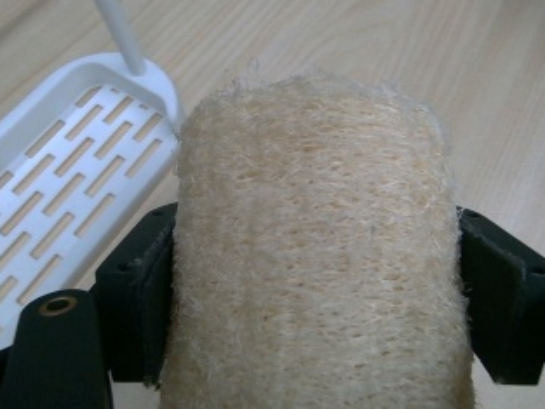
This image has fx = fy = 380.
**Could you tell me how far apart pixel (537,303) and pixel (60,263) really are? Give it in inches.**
They're about 6.2 in apart.

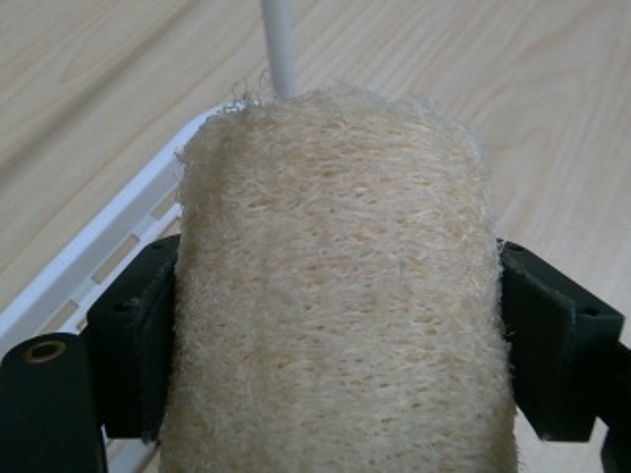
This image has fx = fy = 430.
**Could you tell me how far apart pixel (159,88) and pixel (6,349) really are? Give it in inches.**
They're about 4.8 in apart.

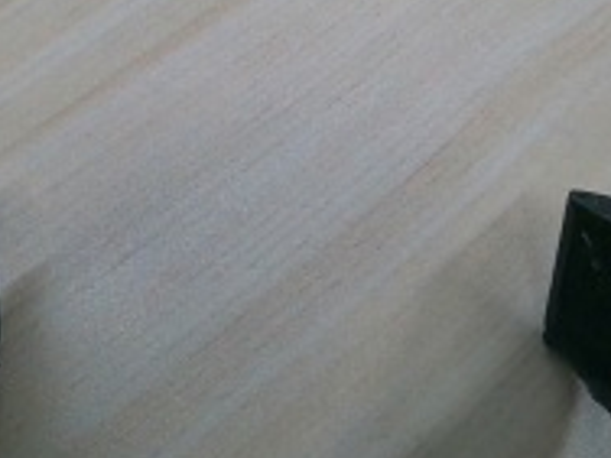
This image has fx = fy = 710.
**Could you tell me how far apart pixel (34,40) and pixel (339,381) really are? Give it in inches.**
They're about 3.2 in apart.

